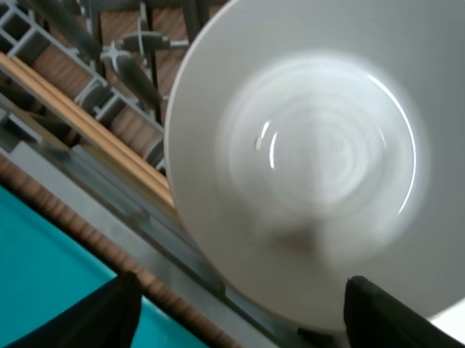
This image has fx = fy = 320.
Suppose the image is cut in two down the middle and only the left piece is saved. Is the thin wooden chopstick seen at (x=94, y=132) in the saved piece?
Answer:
Yes
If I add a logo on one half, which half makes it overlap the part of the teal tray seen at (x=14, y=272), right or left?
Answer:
Left
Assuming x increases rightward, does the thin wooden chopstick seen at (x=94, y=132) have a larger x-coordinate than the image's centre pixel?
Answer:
No
